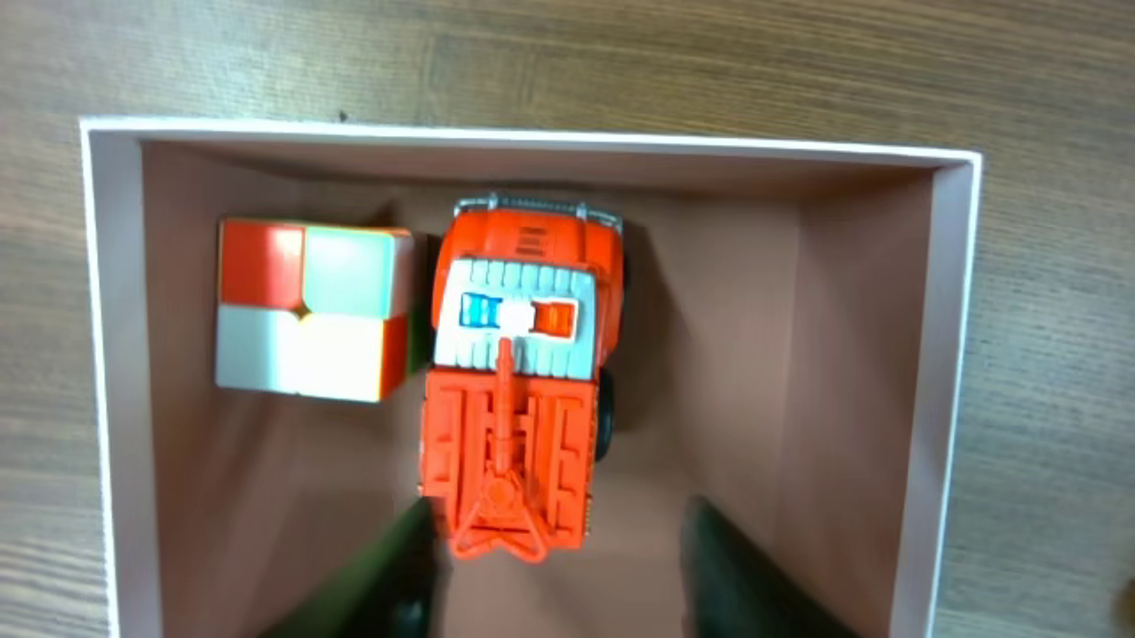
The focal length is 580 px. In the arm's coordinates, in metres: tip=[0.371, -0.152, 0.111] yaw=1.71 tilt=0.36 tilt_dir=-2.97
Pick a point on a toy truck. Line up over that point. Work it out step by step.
Toy truck: pixel (518, 410)
Spot straight below the gripper: (567, 440)
Gap right in the picture ~ -0.011 m
Gap up in the picture ~ 0.008 m
Picture right, in the arm's axes = (cos(yaw), sin(yaw)) = (cos(1.71), sin(1.71)) = (-0.139, 0.990)
Picture up, in the arm's axes = (-sin(yaw), cos(yaw)) = (-0.990, -0.139)
Move = gap right * picture right + gap up * picture up = -0.011 * (-0.139, 0.990) + 0.008 * (-0.990, -0.139) = (-0.006, -0.012) m
New position = tip + move = (0.371, -0.152) + (-0.006, -0.012) = (0.365, -0.164) m
Length of the move = sqrt((-0.006)**2 + (-0.012)**2) = 0.013 m
Lined up before moving (within 0.02 m)? 0.013 < 0.02, so yes
